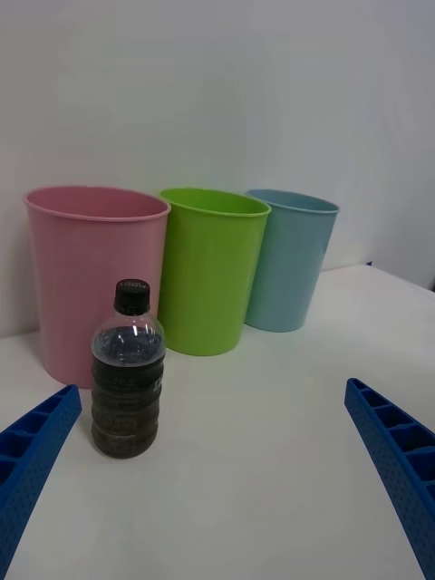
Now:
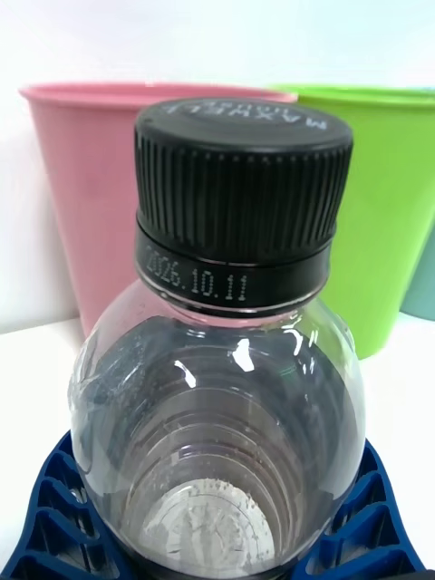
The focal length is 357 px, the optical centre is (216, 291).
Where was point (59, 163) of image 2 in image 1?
[40, 238]
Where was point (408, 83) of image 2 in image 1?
[246, 184]
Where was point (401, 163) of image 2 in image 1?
[222, 240]
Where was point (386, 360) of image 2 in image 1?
[232, 352]
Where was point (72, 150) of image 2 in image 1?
[50, 233]
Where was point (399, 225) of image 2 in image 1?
[227, 271]
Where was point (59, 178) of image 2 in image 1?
[39, 245]
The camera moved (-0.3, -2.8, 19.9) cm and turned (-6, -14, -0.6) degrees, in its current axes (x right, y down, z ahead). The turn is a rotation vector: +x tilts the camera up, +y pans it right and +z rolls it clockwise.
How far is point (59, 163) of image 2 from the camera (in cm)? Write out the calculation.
Same point in image 1: (40, 238)
Lens distortion: small
With the camera's turn undone = (40, 238) rotated by (6, 14, 0.6) degrees = (137, 204)
Parallax in x = 137 - 59 = 78 px
Pixels from centre = 137 - 216 = -79 px
Depth = (focal length × move right - pixels from centre × move ahead) / parallax = (357 × (-0.3) - (-79) × 19.9) / 78 = (-107.1 - (-1572.1)) / 78 = 1465 / 78 = 18.8 cm
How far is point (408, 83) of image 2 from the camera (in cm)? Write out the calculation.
Same point in image 1: (246, 184)
Lens distortion: small
With the camera's turn undone = (246, 184) rotated by (6, 14, 0.6) degrees = (342, 135)
Parallax in x = 342 - 408 = -66 px
Pixels from centre = 342 - 216 = 126 px
Depth = (focal length × move right - pixels from centre × move ahead) / parallax = (357 × (-0.3) - 126 × 19.9) / (-66) = (-107.1 - 2507.4) / (-66) = -2614.5 / (-66) = 39.6 cm
